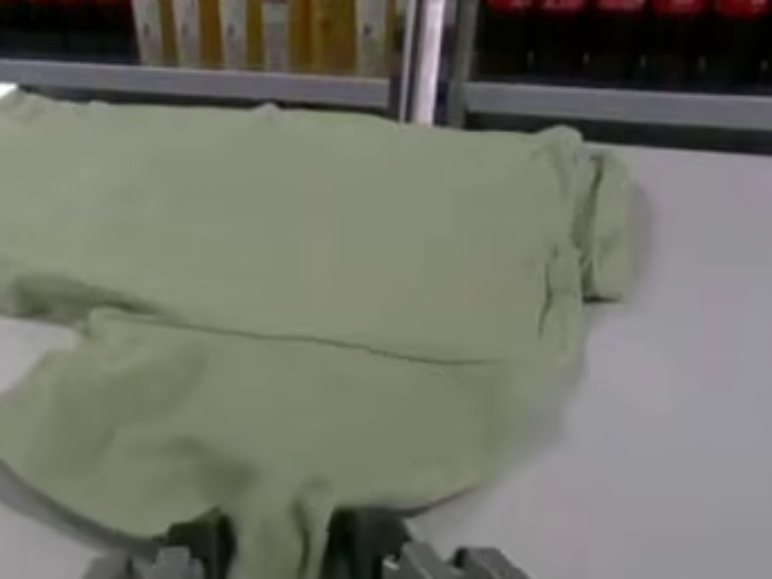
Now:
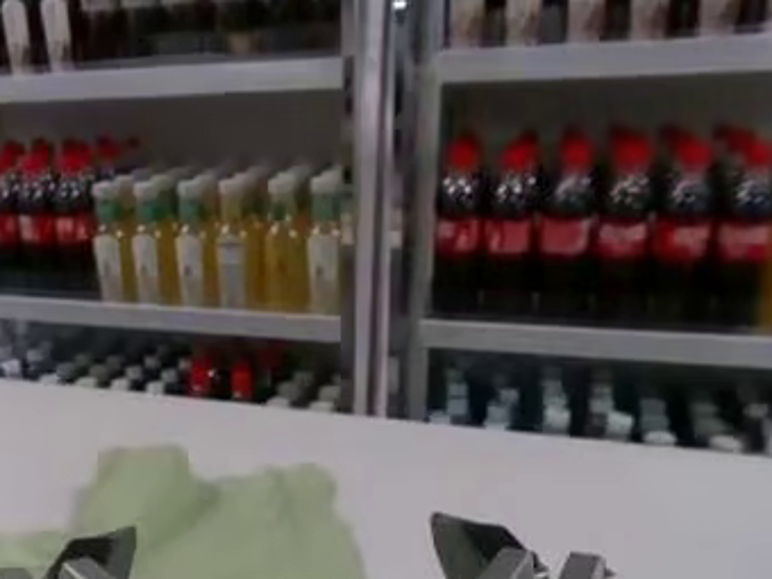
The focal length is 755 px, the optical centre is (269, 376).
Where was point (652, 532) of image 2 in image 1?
[709, 210]
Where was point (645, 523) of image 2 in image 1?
[702, 205]
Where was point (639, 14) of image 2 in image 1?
out of view
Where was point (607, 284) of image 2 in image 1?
[659, 45]
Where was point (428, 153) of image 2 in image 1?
out of view
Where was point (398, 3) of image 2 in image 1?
out of view
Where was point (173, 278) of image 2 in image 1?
[215, 38]
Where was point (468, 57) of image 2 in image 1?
out of view
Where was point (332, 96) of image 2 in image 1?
out of view
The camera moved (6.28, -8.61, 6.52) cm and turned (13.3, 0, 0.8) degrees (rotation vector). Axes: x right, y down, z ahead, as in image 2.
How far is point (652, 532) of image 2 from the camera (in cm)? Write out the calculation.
Match in image 1: (709, 210)
Lens distortion: small
With the camera's turn undone = (709, 210) rotated by (-13.3, 0, -0.8) degrees = (697, 382)
Shift in y = 382 − 532 = -150 px
Pixels from centre = 382 − 376 = 6 px
Depth = (focal length × move down − pixels from centre × move ahead) ÷ shift = (755 × (-8.61) − 6 × 6.52) ÷ (-150) = (-6500.55 − 39.12) ÷ (-150) = -6539.67 ÷ (-150) = 43.6 cm
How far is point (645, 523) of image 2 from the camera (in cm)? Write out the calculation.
Match in image 1: (702, 205)
Lens distortion: small
With the camera's turn undone = (702, 205) rotated by (-13.3, 0, -0.8) degrees = (690, 377)
Shift in y = 377 − 523 = -146 px
Pixels from centre = 377 − 376 = 1 px
Depth = (focal length × move down − pixels from centre × move ahead) ÷ shift = (755 × (-8.61) − 1 × 6.52) ÷ (-146) = (-6500.55 − 6.52) ÷ (-146) = -6507.07 ÷ (-146) = 44.6 cm
